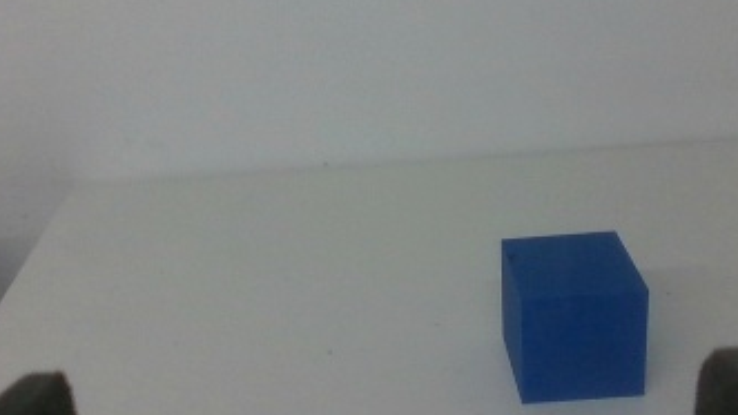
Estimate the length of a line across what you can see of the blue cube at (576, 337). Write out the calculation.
True span ≈ 7.2 cm
Opposite edges: (570, 234), (581, 399)
Apparent span = sqrt((581 - 570)^2 + (399 - 234)^2) = 165 px
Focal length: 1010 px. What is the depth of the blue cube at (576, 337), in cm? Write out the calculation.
Depth = focal length * true span / apparent span = 1010 * 7.2 / 165 = 44.1 cm
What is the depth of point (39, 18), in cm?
62.6
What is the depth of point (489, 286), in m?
0.51
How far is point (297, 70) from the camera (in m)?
0.64
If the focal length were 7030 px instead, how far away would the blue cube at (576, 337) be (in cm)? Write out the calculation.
Depth = focal length * true span / apparent span = 7030 * 7.2 / 165 = 306.8 cm
